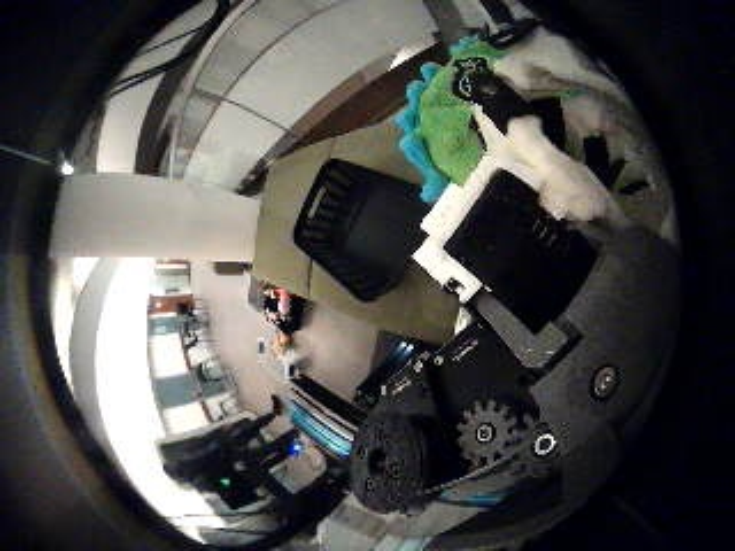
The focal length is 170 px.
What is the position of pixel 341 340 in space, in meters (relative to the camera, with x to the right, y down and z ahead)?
(-0.185, 0.516, 1.236)

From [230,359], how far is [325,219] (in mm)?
4149

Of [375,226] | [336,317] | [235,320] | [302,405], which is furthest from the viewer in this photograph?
[235,320]

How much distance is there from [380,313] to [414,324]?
4.60 inches

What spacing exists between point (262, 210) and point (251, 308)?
1.715 meters

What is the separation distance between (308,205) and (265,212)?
1.975ft

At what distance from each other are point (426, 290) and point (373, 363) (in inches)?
17.21

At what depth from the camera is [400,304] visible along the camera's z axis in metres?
0.513

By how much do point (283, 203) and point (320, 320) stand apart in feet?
2.982

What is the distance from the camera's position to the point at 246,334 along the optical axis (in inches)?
88.19

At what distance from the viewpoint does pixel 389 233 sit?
0.521m

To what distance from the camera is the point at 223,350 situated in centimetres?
311.8

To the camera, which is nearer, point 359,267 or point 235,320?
point 359,267

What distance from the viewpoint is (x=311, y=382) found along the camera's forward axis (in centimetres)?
38.1

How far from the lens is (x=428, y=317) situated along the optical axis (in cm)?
47.2

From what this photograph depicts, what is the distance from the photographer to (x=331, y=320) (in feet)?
4.179

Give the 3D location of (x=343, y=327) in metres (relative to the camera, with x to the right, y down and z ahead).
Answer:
(-0.163, 0.402, 1.222)

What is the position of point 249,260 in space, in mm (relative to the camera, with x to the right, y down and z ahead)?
(-970, -96, 1271)

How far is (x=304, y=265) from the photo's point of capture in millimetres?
737

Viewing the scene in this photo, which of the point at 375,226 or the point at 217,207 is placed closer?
the point at 375,226

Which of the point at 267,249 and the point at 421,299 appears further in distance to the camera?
the point at 267,249

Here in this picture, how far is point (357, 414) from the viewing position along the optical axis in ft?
1.044

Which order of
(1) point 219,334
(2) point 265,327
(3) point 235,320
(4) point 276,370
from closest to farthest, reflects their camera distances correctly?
(4) point 276,370 < (2) point 265,327 < (3) point 235,320 < (1) point 219,334
